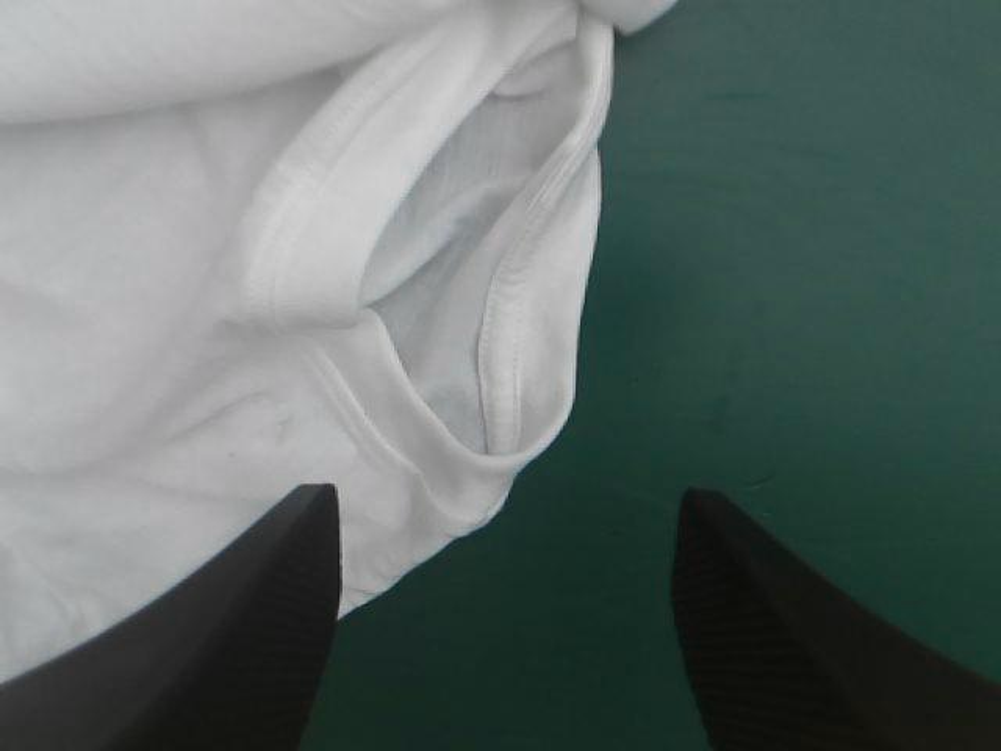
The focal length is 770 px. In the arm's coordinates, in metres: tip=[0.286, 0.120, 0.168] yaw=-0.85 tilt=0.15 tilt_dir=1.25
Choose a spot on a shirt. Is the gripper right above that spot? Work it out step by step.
Shirt: pixel (468, 299)
Spot straight below the gripper: (527, 389)
Gap right in the picture ≈ -0.016 m
Gap up in the picture ≈ 0.023 m
Picture right, in the arm's axes = (cos(yaw), sin(yaw)) = (cos(-0.85), sin(-0.85)) = (0.660, -0.751)
Picture up, in the arm's axes = (-sin(yaw), cos(yaw)) = (0.751, 0.660)
Move = gap right × picture right + gap up × picture up = -0.016 × (0.660, -0.751) + 0.023 × (0.751, 0.660) = (0.007, 0.027) m
Goal = tip + move = (0.286, 0.120) + (0.007, 0.027) = (0.293, 0.147) m
Distance to move = √(0.007² + 0.027²) = 0.028 m
Lined up (within 0.02 m)? 0.028 ≥ 0.02, so no
